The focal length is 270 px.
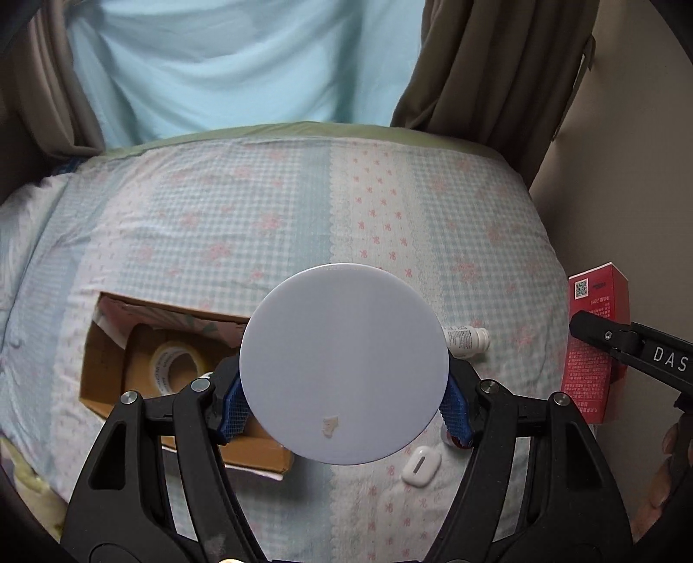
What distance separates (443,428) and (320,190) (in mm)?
465

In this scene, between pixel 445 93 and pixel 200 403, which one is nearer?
pixel 200 403

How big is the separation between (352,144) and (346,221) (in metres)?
0.24

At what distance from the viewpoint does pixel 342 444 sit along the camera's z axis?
69 millimetres

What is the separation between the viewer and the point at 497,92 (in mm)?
534

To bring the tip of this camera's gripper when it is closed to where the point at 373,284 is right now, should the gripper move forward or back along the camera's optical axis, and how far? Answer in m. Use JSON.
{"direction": "back", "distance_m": 0.045}

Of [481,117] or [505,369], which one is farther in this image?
[481,117]

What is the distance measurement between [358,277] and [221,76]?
92.7 cm

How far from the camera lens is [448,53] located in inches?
17.87

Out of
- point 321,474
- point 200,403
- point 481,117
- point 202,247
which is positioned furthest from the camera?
point 481,117

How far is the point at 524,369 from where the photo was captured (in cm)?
34.1

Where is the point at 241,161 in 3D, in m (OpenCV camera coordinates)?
(-0.239, -0.237, 0.545)

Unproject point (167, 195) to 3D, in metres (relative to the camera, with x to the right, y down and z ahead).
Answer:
(-0.406, -0.159, 0.493)

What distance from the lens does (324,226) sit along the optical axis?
1.526 ft

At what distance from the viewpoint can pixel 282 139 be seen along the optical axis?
0.59m

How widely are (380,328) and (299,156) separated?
55.8 centimetres

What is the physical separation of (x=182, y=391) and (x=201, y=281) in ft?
1.24

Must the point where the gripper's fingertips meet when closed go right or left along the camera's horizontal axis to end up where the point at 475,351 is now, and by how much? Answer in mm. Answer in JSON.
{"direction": "right", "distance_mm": 185}

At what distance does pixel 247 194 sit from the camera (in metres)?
0.50

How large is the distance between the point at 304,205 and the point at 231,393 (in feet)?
1.46

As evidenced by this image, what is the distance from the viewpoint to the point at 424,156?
58.0 centimetres

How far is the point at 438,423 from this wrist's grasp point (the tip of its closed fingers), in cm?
29.4

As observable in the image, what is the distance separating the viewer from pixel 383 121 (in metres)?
0.85

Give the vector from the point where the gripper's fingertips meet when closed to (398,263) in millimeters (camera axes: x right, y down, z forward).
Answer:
(86, -37, 304)

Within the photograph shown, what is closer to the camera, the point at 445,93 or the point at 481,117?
the point at 445,93

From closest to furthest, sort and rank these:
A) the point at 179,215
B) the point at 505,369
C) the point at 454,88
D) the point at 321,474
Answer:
the point at 321,474 → the point at 505,369 → the point at 179,215 → the point at 454,88

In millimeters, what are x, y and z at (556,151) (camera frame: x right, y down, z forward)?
(645, -350, 571)
